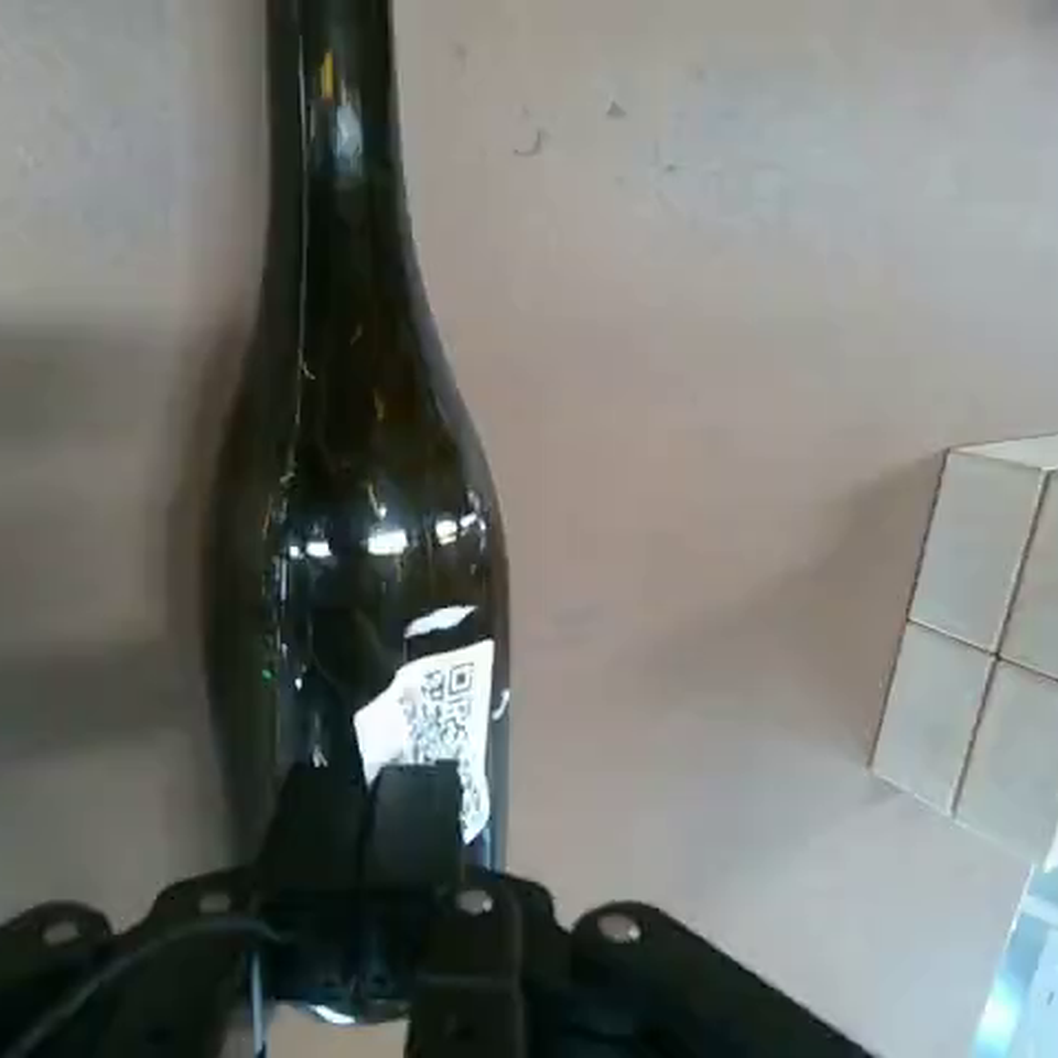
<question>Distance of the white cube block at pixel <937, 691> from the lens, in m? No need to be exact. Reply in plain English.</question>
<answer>That's 0.46 meters.</answer>
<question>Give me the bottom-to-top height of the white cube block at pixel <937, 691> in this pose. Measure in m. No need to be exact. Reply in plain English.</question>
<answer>It's 0.04 meters tall.</answer>
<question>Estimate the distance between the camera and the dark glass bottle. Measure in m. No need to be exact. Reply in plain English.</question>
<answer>It's roughly 0.20 meters from the lens.</answer>
